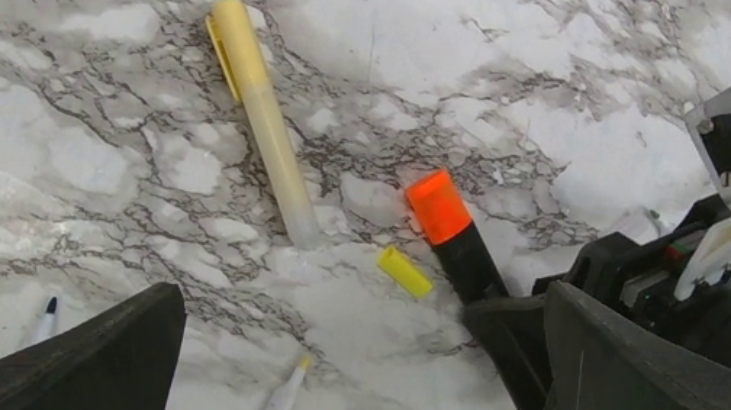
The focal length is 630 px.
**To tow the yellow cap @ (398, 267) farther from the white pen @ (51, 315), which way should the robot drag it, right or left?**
right

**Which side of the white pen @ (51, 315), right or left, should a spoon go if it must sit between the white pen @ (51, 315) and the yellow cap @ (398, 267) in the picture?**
right

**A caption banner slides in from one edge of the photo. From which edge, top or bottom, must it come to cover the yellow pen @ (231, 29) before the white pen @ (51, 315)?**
top

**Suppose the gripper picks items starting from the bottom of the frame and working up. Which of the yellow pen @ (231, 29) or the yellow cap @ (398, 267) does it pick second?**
the yellow pen

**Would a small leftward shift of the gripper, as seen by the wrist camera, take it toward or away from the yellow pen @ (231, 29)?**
toward

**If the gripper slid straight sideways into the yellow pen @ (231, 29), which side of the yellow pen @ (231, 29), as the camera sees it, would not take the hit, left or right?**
left

